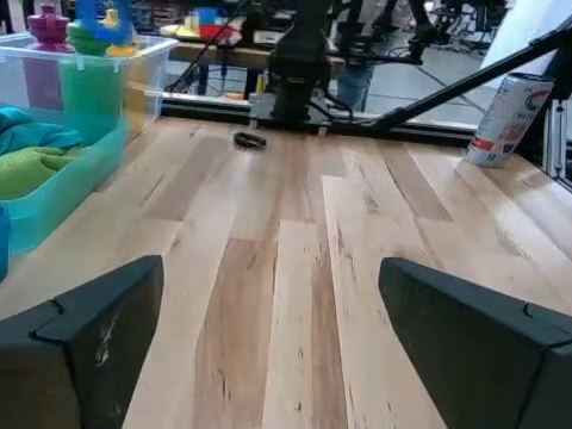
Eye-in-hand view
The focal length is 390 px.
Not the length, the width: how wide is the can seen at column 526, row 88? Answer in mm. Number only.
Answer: 77
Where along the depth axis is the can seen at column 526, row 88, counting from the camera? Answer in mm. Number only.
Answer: 633
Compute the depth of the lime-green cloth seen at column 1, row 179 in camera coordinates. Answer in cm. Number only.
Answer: 40.1
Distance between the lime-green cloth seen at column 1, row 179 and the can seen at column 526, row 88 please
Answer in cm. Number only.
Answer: 78.4
